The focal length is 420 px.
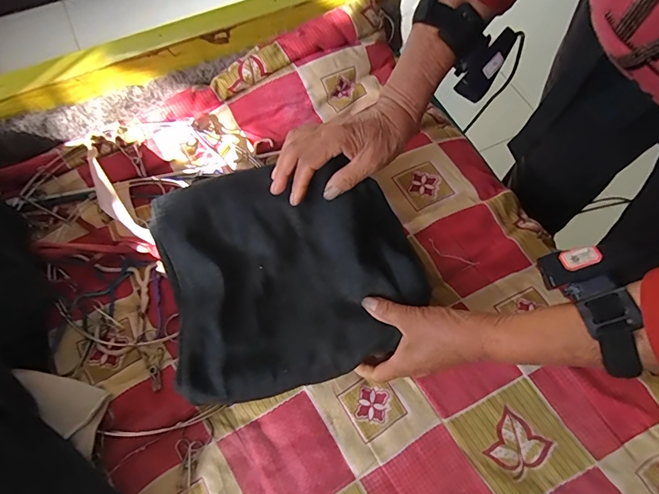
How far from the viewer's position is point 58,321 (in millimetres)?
472

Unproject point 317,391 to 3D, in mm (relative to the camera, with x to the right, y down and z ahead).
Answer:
(-13, 155, 451)

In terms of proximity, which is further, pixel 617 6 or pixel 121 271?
pixel 121 271

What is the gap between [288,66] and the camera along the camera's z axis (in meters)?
0.556

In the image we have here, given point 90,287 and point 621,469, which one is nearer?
point 621,469

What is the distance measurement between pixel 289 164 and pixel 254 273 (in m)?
0.117

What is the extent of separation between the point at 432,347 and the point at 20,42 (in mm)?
1768

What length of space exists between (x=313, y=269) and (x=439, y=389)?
0.618ft

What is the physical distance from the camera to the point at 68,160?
1.745 feet

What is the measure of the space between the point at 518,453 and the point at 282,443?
0.242m

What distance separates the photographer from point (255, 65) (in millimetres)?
545

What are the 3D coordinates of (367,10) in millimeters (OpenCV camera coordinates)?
(52, -326, 576)

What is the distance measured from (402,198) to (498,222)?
124 mm

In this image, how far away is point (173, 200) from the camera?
440 millimetres

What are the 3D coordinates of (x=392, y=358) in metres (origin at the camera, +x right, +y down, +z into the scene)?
(0.061, 0.109, 0.406)

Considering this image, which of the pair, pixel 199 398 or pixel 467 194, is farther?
pixel 467 194

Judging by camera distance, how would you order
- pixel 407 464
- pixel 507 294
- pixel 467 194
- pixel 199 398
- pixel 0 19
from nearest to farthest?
1. pixel 199 398
2. pixel 407 464
3. pixel 507 294
4. pixel 467 194
5. pixel 0 19

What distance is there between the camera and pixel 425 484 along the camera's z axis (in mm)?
414

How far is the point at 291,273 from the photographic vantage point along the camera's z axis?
44.9 centimetres

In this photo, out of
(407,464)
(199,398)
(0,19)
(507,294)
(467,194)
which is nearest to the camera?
(199,398)

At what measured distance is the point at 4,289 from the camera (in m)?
0.453

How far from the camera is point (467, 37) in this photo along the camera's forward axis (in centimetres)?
39.0

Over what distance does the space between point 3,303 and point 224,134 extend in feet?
1.037
